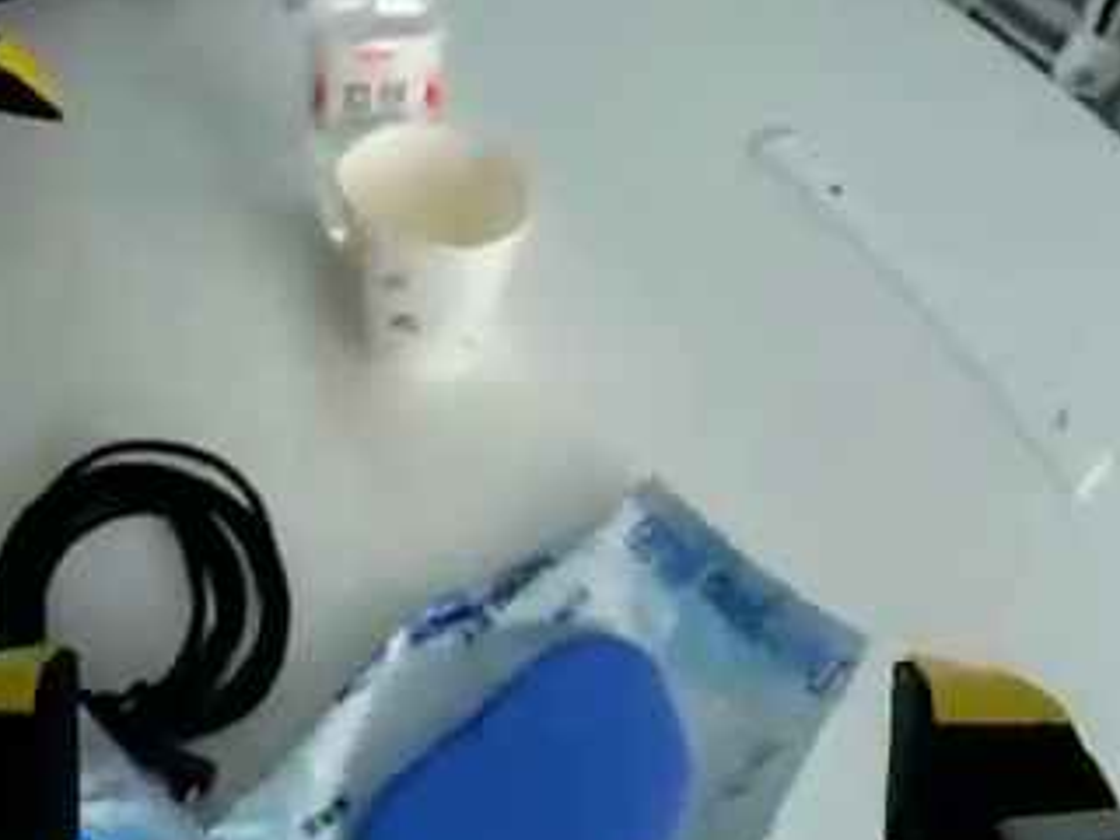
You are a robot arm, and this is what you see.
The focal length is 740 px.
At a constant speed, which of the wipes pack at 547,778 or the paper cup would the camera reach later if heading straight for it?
The paper cup
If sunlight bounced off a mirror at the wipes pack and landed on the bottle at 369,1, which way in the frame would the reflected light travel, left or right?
Left
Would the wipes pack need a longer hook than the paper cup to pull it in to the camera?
No
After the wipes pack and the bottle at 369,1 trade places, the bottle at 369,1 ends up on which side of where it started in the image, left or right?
Right
